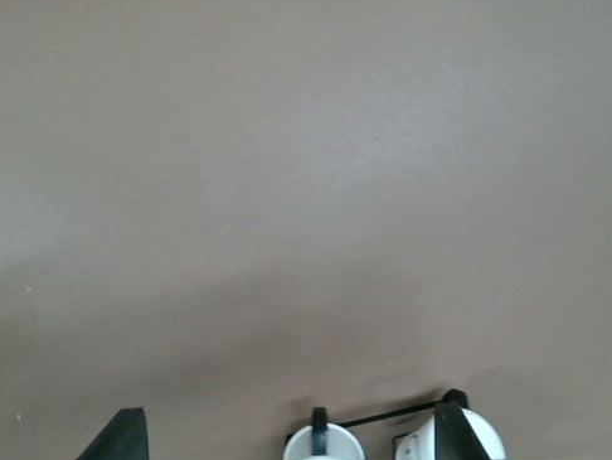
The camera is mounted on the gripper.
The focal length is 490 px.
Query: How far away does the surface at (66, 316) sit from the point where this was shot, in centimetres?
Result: 63.8 centimetres
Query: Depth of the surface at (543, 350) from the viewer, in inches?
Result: 24.4 inches
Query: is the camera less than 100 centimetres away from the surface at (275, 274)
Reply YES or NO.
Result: YES
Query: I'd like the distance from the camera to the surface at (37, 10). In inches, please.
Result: 23.8 inches
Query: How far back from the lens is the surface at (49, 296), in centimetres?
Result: 63.6 centimetres
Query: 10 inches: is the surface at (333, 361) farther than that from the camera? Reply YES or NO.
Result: YES
